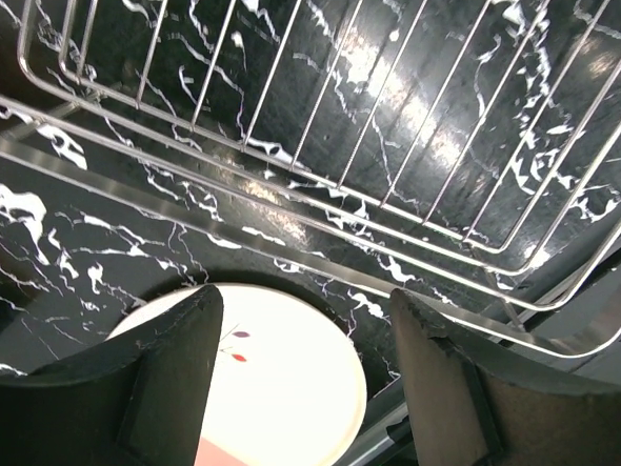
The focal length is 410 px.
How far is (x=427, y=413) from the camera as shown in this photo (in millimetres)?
102

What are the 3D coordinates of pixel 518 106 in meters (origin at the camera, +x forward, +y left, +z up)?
(0.259, -0.132, 0.080)

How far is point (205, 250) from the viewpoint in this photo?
28.0cm

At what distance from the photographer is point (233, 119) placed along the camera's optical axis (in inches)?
9.85

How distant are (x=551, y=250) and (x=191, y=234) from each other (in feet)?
0.850

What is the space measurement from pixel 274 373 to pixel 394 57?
23.6cm

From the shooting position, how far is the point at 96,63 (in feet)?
0.768

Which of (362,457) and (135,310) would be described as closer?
(135,310)

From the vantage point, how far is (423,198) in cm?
27.7

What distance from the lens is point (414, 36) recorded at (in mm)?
240

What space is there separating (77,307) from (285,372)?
0.158 meters

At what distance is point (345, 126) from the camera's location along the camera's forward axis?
25.6 cm

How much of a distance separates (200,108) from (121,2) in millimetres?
67

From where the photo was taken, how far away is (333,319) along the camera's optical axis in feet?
1.010

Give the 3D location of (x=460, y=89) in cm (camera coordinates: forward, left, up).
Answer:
(25.3, -9.3, 8.8)

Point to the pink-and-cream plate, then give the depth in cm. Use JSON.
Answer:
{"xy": [281, 406], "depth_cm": 32.5}

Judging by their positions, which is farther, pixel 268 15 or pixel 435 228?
pixel 435 228
